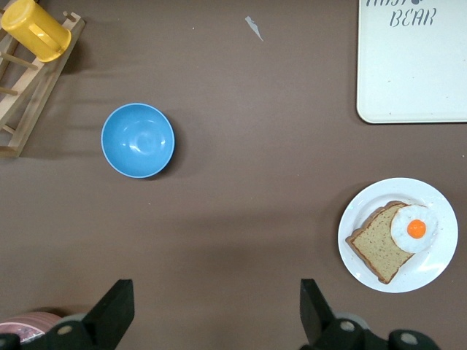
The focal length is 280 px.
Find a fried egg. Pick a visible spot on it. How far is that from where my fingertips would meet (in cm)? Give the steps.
Where the fingertips would meet: pixel (218, 285), depth ≈ 16.4 cm
Fried egg: pixel (414, 224), depth ≈ 51.6 cm
Forward = object depth − fingertip depth = 51.6 − 16.4 = 35.2 cm
Right of the fingertips ≈ 33.8 cm
Down from the fingertips ≈ 2.2 cm
Straight-line distance = √(forward² + right² + down²) = √(35.2² + 33.8² + 2.2²) = 48.8 cm
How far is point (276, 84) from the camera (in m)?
0.54
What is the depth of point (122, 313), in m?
0.14
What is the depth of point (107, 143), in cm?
51.8
